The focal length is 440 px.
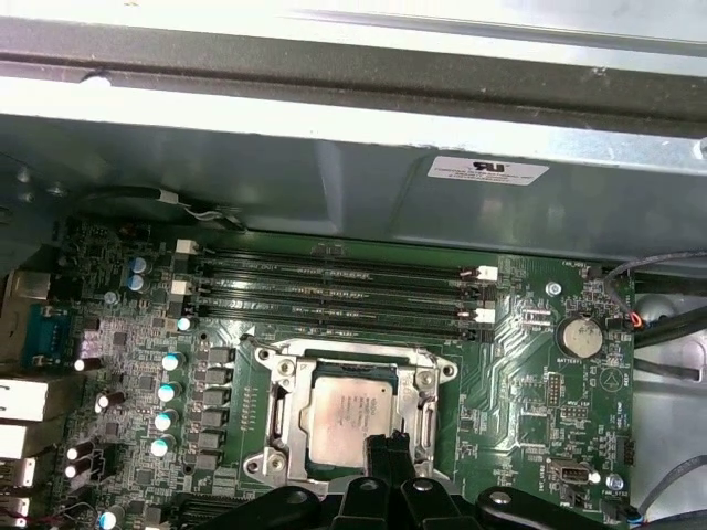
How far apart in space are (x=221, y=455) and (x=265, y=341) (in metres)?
0.060

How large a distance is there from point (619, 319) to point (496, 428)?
0.279 feet

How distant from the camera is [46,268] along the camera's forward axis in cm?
21.4

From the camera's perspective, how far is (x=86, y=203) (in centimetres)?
19.2

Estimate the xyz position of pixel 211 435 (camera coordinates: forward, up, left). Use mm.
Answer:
(211, -80, 68)

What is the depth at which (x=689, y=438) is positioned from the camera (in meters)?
0.233

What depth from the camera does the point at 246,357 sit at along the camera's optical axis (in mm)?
222

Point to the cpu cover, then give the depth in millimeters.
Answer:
(278, 407), 215 millimeters

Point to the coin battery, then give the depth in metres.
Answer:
(577, 337), 0.219 metres

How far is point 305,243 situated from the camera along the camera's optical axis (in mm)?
228

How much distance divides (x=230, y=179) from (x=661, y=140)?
13.0 cm

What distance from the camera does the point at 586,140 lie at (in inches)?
3.18

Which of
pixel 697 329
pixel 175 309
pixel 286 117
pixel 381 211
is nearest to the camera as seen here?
pixel 286 117

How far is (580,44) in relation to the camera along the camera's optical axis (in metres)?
0.265

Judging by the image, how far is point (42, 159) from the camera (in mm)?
146

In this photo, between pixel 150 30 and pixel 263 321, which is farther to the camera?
pixel 263 321

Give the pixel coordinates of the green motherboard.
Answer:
[530,387]

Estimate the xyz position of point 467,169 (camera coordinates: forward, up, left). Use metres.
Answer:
(0.121, 0.028, -0.032)

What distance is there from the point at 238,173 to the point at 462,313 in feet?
0.425

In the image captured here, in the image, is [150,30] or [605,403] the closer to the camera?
[150,30]
